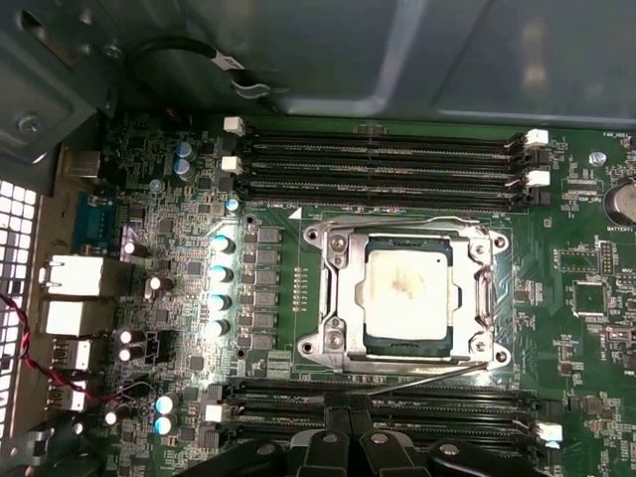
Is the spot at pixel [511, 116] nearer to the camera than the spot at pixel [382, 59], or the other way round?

The spot at pixel [382, 59], I think.

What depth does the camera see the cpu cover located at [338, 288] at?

Approximately 191 mm.

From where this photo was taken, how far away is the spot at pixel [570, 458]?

Somewhere near 184 mm.

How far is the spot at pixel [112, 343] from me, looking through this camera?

Roughly 192 mm.

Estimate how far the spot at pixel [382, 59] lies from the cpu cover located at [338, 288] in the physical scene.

I'd say 104 mm.

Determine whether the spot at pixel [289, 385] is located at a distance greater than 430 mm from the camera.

no

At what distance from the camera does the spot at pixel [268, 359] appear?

Close to 192 mm.

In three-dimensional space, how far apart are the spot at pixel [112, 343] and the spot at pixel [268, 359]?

approx 77 mm

